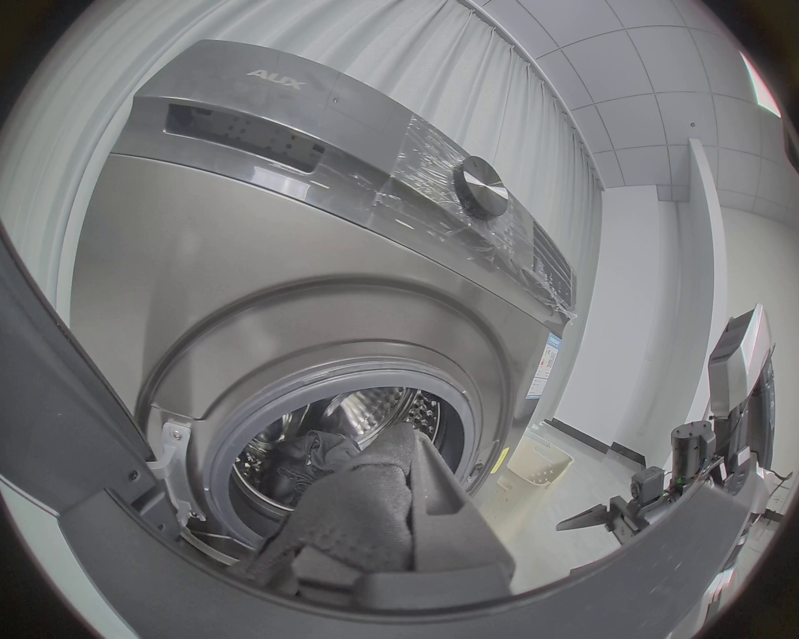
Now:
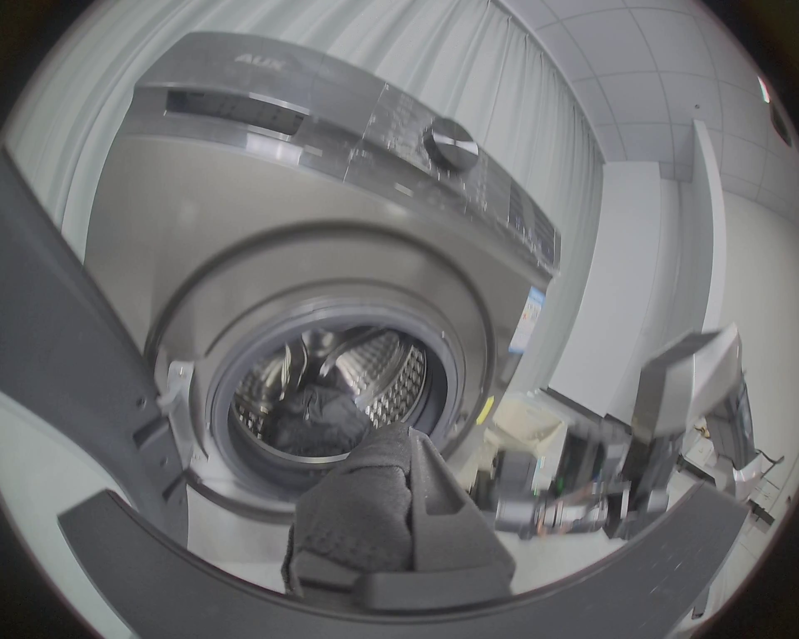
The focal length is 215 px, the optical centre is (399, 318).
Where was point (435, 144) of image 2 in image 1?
[468, 188]
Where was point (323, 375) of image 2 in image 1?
[327, 415]
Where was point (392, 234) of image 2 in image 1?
[418, 287]
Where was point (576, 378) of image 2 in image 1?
[581, 409]
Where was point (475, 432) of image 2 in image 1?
[489, 481]
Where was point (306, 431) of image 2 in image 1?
[307, 478]
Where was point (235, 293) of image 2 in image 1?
[239, 352]
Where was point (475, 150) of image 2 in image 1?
[505, 194]
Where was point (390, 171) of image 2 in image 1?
[419, 218]
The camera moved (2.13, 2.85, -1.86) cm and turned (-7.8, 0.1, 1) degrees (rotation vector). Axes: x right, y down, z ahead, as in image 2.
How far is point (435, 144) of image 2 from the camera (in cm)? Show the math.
Same point in image 1: (468, 188)
Lens distortion: too large to triangulate
Estimated depth ≈ 16.0 cm
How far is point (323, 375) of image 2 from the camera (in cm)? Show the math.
Same point in image 1: (327, 415)
Lens distortion: too large to triangulate
Estimated depth ≈ 50.8 cm
